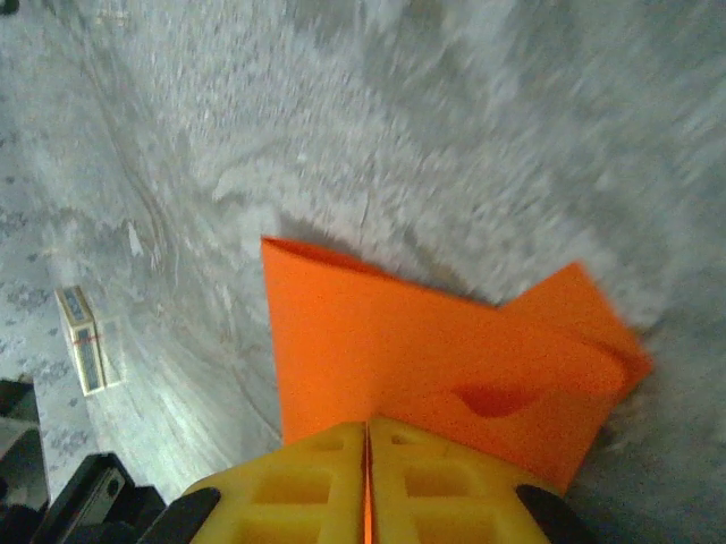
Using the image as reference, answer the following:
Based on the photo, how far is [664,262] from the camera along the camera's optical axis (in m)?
0.05

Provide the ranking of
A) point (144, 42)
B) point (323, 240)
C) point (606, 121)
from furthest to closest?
point (144, 42), point (323, 240), point (606, 121)

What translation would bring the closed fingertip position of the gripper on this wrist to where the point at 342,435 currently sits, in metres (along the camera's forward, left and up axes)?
(-0.012, 0.005, 0.005)

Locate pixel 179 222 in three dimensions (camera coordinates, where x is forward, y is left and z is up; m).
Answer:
(0.164, 0.069, 0.019)

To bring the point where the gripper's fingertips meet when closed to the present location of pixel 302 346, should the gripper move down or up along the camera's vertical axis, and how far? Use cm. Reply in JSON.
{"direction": "up", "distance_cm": 1.7}

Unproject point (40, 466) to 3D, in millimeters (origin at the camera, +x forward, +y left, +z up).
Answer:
(122, 90, -54)

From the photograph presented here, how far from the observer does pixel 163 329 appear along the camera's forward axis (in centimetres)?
21.7

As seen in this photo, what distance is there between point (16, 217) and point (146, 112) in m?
0.65

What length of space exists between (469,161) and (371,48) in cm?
2.7

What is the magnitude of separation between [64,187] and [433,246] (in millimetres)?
384

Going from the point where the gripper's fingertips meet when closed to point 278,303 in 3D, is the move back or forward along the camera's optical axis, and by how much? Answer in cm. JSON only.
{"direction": "forward", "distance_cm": 1.9}

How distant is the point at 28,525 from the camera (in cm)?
13.0

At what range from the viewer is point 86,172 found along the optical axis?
272mm

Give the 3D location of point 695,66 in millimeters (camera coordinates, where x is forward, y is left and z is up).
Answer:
(43, -32, 20)

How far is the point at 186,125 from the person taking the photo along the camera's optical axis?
139 millimetres

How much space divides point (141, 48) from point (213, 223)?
71mm

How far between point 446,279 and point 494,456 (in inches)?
1.18

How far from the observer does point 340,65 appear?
0.264ft

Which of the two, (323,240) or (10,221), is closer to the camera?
(323,240)

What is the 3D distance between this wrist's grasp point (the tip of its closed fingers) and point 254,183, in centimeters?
6.9

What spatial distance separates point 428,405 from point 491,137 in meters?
0.05

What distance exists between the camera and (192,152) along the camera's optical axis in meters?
0.14

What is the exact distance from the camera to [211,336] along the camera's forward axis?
166 millimetres

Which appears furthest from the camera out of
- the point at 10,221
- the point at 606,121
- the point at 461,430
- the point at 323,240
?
the point at 10,221

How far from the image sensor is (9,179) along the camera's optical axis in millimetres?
642

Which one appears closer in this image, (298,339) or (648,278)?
(648,278)

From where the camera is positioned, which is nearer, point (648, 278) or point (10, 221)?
point (648, 278)
